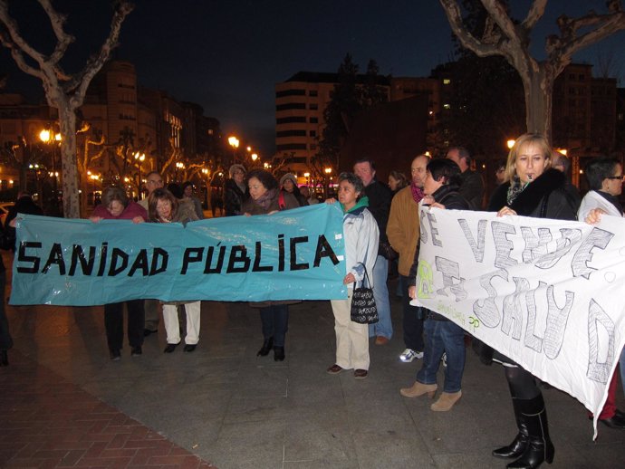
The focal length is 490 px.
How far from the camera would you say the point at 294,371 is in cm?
504

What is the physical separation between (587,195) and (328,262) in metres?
2.39

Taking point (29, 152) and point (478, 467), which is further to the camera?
point (29, 152)

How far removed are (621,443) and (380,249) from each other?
287cm

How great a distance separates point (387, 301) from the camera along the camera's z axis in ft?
19.4

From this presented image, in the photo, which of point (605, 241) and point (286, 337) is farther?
point (286, 337)

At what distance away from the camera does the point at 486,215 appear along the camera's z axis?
11.8 ft

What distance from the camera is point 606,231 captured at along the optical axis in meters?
2.86

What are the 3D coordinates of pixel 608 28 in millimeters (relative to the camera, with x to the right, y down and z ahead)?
(5615, -3912, 9383)

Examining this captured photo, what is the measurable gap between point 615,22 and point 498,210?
8.01m

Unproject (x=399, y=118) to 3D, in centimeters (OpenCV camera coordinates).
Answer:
(184, -245, 1042)

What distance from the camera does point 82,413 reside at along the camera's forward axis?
420 cm

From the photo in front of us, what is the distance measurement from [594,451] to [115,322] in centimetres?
467

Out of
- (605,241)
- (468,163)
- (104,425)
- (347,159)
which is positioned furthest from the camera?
(347,159)

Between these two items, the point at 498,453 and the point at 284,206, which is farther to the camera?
the point at 284,206

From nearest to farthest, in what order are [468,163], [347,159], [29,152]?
[468,163], [347,159], [29,152]

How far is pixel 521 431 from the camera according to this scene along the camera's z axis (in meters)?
3.33

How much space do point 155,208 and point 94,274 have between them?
102 cm

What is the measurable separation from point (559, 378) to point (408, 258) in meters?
2.46

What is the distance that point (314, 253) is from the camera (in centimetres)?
515

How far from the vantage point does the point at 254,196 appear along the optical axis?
5.48m

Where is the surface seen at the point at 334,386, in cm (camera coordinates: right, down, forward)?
(21, 143, 465)

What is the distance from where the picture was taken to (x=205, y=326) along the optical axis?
685cm
